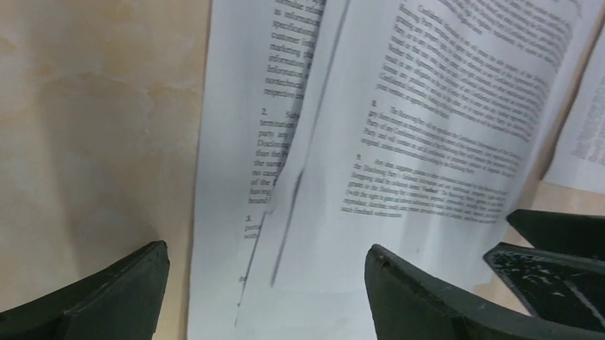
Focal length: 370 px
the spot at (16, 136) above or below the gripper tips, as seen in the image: above
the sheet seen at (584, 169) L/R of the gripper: right
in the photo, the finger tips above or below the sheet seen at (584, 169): below
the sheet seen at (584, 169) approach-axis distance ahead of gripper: 0.151 m
